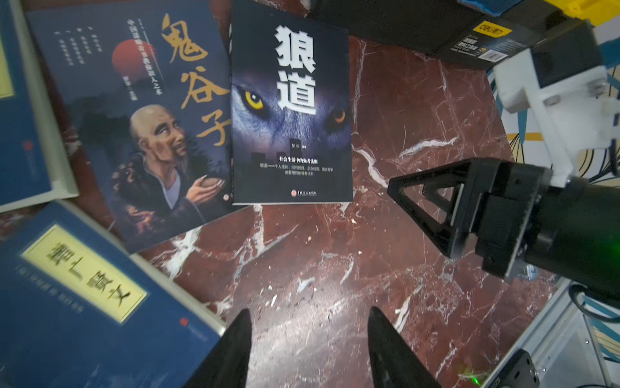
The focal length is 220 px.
**How far is the blue book seen at column 100, row 324 in front of your fingers, counting only the direction they point? [meters] A rough figure will do.**
0.06 m

**Where does the blue book seen at column 100, row 324 sit, left or right, with respect to the gripper?**
left

**how much to nudge the hand left or right for the dark portrait book seen at column 289, row 53
[meters] A rough figure will do.**
left 0.02 m

**Along the approach vector, what's the offset from the TCP to the dark portrait book seen at column 289, row 53? [meters] A rough figure will do.**
0.23 m

